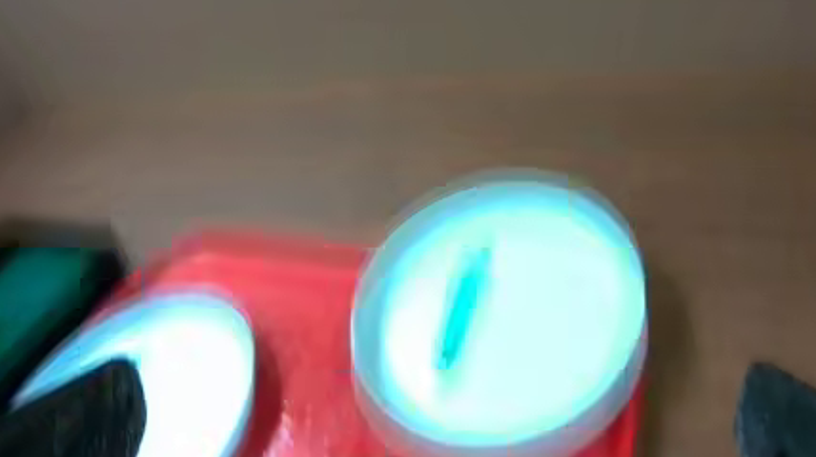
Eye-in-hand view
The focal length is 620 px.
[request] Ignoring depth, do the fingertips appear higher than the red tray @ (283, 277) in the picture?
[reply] No.
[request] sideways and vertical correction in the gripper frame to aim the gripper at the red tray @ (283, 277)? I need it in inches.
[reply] It's 5.0 in to the left and 8.4 in down.
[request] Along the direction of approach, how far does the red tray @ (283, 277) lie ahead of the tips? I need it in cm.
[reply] Close to 33.2 cm.
